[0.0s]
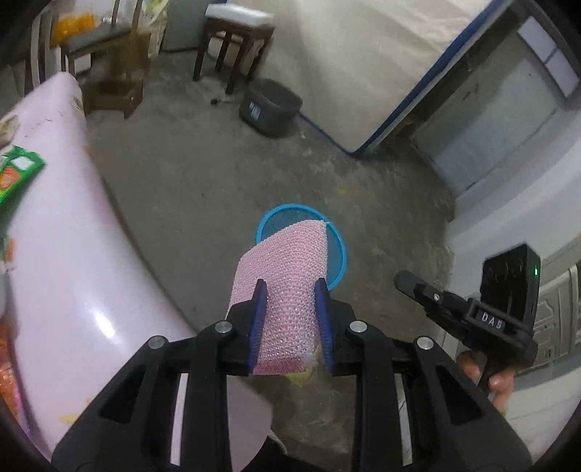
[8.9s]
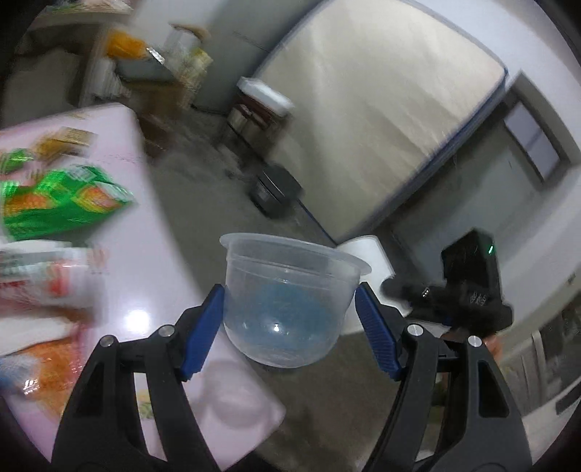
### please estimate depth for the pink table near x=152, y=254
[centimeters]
27.2

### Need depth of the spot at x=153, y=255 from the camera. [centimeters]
27.3

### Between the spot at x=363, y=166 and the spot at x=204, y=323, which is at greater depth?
spot at x=363, y=166

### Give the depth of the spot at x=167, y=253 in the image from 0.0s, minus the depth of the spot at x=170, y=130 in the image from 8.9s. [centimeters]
-64.8

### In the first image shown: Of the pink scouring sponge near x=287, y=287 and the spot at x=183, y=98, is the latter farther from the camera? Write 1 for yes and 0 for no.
1

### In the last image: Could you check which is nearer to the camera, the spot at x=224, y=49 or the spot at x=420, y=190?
spot at x=224, y=49

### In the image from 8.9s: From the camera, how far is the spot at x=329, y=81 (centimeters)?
128.9

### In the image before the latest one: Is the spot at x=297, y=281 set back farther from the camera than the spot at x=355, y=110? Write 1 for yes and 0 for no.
0

